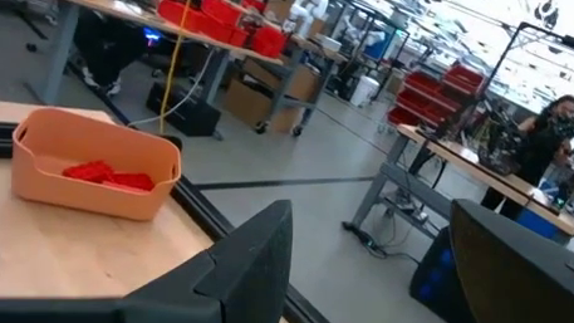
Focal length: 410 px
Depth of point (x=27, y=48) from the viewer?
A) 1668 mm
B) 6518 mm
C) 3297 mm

C)

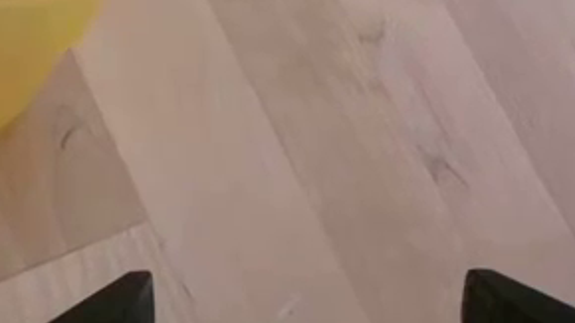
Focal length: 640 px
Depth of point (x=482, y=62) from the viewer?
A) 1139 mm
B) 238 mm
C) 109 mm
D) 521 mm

B)

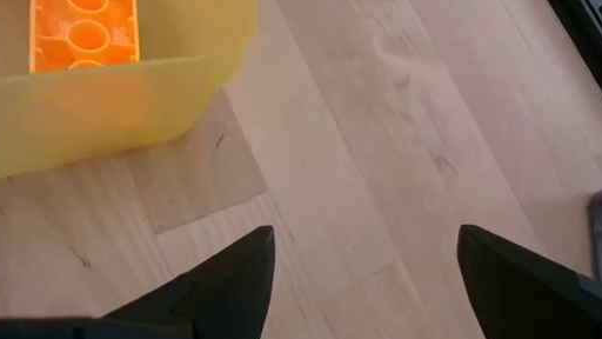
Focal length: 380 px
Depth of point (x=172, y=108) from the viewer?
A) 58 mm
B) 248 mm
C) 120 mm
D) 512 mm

C)

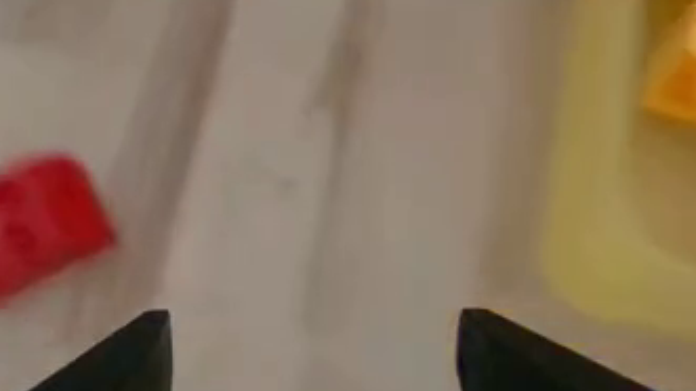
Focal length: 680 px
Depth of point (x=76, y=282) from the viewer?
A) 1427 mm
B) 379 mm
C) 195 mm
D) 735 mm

C)

